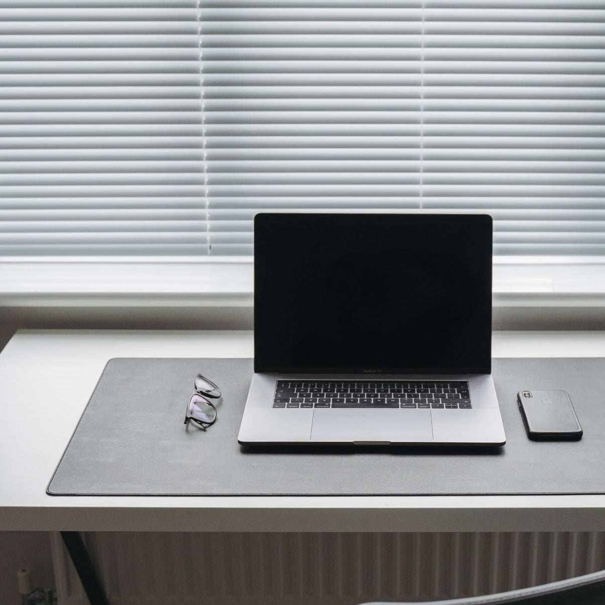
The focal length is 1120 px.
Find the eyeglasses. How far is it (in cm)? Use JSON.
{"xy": [203, 403], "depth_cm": 157.6}
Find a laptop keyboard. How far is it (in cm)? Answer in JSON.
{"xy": [373, 394], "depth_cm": 158.9}
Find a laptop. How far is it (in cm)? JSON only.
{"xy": [371, 330], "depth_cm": 162.5}
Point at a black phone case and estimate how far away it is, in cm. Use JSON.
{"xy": [549, 415], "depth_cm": 154.4}
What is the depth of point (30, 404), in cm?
159.2
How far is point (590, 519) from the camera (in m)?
1.391
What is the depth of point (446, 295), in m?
1.622
